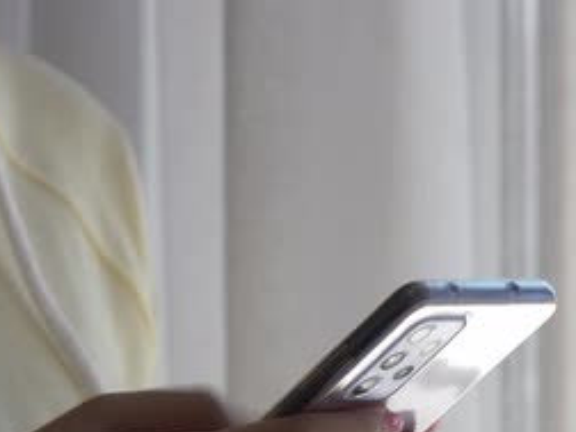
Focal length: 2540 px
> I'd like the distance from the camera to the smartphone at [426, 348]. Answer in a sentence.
It's roughly 85.6 centimeters from the lens.
